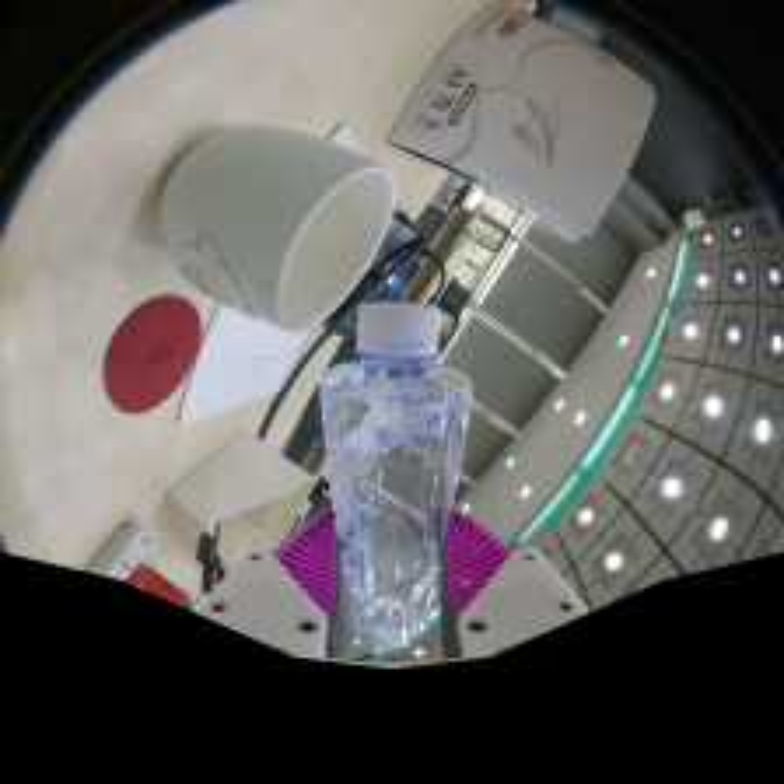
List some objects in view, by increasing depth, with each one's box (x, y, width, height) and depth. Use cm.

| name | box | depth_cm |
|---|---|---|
| white mug | [158, 126, 238, 206] | 8.1 |
| red round coaster | [105, 298, 95, 115] | 15.2 |
| white paper sheet | [178, 122, 182, 302] | 27.3 |
| white box | [168, 430, 147, 137] | 31.2 |

